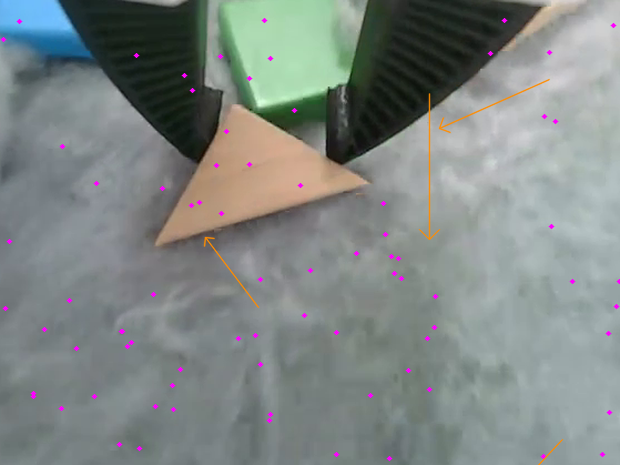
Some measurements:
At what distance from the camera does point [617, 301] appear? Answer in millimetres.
114 millimetres.

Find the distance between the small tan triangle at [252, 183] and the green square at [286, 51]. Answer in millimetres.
41 millimetres.

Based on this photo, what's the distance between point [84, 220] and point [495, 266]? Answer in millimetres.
91 millimetres.

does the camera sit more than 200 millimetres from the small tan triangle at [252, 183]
Nope.

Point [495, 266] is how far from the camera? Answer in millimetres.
114 millimetres.

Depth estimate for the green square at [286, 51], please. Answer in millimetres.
129 millimetres.

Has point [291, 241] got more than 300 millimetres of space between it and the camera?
Nope.

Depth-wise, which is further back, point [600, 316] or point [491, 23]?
Point [600, 316].

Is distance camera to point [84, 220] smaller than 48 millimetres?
Nope.

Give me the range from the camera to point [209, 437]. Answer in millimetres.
92 millimetres.

